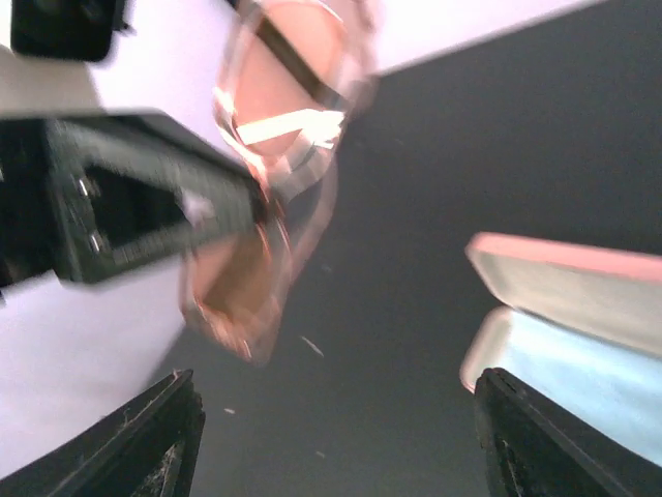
Operator: Check whether the point at (625, 181) lies at a greater depth than the point at (200, 269). Return a boolean.
Robot: True
Operator: Along the viewing direction, how far away is the point at (63, 98)?
Robot: Approx. 16.3 centimetres
Operator: Is the distance from the camera to the point at (435, 161) smaller than the distance from the camera to the point at (439, 469)? Return a boolean.
Robot: False
Operator: Measure how far the point at (439, 469) and the point at (627, 25) are from each other.
Robot: Approx. 45.5 centimetres
Operator: What distance is the point at (627, 25) from the camera at?
Robot: Approx. 40.2 centimetres
